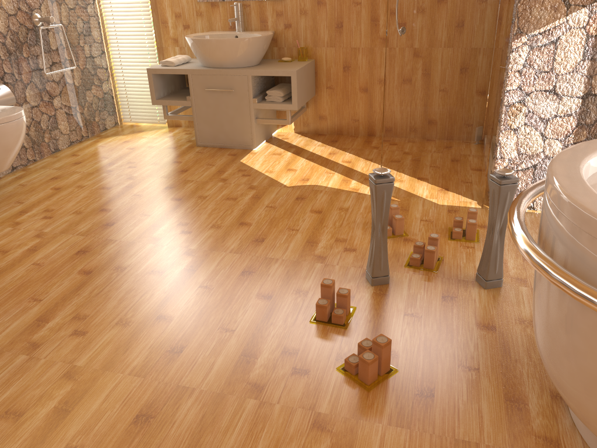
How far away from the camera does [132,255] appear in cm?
240

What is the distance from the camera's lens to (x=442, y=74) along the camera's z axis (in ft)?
10.8

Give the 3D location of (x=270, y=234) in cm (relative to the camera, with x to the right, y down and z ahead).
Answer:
(-14, 5, 254)

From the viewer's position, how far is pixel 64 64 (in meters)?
3.85

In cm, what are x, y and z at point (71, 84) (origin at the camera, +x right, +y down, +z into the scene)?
(-173, -106, 394)

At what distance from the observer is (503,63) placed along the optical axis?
7.92ft

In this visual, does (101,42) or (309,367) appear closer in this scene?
(309,367)

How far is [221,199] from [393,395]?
1724 mm

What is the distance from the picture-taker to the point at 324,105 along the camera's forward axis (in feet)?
13.2

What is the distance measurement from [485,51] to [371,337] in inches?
97.6

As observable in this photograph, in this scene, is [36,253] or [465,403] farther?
[36,253]

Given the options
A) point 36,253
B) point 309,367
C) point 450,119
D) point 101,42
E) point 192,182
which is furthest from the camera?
point 101,42

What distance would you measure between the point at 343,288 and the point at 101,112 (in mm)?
3213

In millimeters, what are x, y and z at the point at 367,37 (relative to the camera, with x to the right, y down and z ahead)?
(497, -1339, 3717)

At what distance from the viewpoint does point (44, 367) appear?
1.71 metres

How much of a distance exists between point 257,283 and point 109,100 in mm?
2972

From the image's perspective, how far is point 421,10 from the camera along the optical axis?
3.02 m

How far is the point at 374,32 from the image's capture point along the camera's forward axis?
12.1 feet

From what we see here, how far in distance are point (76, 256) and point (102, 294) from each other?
403 millimetres

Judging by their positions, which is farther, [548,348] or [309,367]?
[309,367]

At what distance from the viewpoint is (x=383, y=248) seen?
204cm

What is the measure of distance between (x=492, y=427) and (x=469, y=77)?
2.62 metres

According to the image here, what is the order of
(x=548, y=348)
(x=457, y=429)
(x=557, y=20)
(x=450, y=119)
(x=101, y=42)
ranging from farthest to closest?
(x=101, y=42) → (x=450, y=119) → (x=557, y=20) → (x=457, y=429) → (x=548, y=348)
